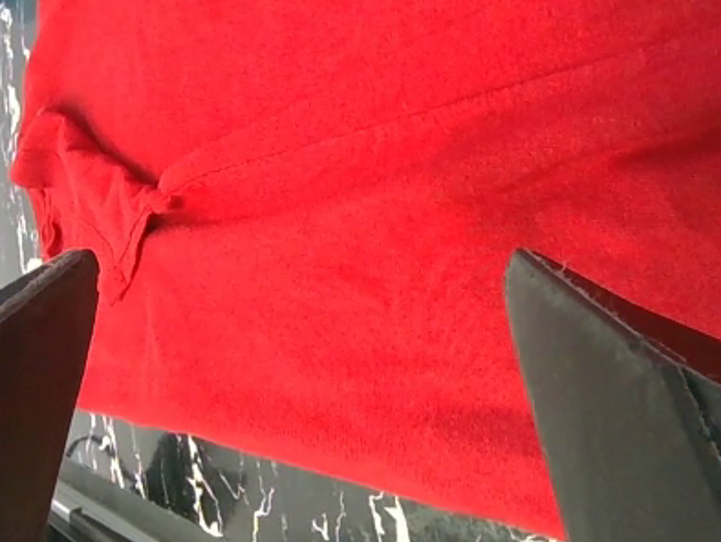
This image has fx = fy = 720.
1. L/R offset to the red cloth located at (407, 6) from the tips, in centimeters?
Approximately 3.5 cm right.
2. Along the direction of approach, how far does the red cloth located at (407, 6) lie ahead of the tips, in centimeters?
Roughly 11.4 cm.
